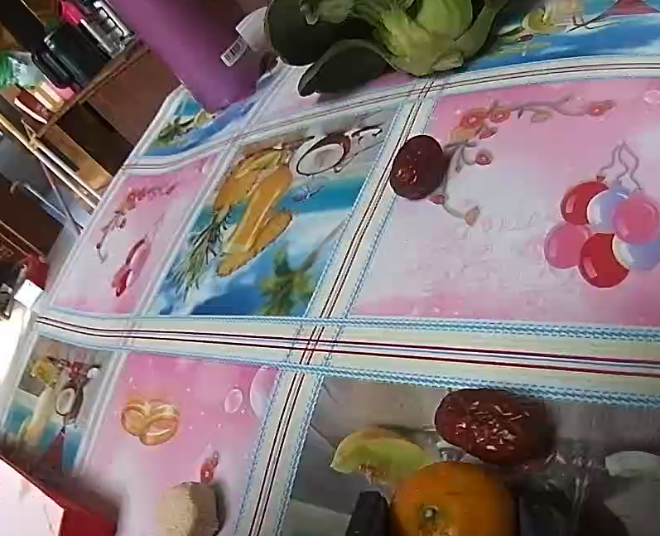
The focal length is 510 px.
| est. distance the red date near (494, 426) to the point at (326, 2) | 20.8 centimetres |
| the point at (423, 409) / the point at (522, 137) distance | 11.9 centimetres |
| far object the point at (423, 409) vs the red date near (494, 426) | the point at (423, 409) |
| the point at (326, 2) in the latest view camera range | 22.7 centimetres |
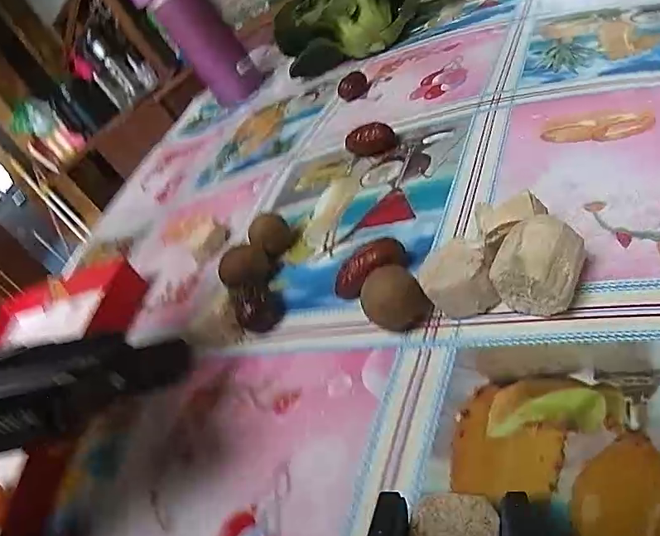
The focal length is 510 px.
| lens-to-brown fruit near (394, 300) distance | 16.7 centimetres |
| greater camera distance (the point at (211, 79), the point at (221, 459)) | the point at (211, 79) |
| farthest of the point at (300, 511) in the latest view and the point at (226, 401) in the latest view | the point at (226, 401) in the latest view |
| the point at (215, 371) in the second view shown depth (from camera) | 22.8 centimetres |
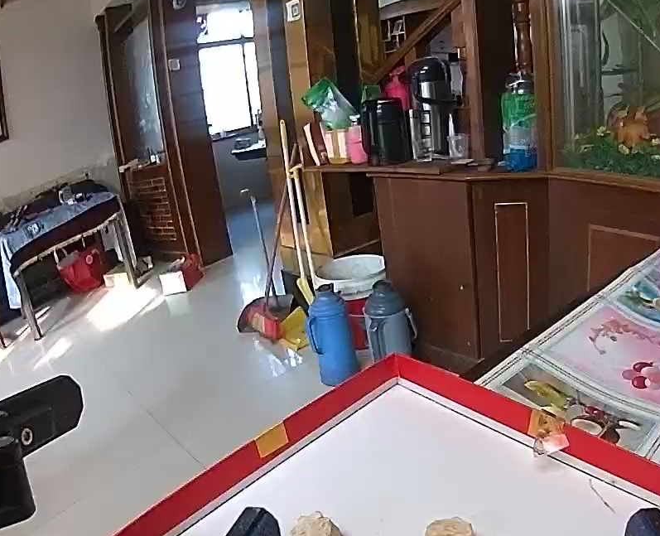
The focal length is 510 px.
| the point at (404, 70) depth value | 192.4 centimetres |
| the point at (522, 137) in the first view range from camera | 19.4 centimetres |
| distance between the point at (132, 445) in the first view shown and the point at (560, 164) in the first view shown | 22.3 centimetres |
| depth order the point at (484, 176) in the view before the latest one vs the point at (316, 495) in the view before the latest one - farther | the point at (484, 176) in the view before the latest one |
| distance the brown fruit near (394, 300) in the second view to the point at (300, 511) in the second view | 7.5 centimetres |
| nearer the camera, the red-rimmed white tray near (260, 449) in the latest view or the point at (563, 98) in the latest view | the red-rimmed white tray near (260, 449) in the latest view |
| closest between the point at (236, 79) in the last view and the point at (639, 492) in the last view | the point at (639, 492) in the last view |
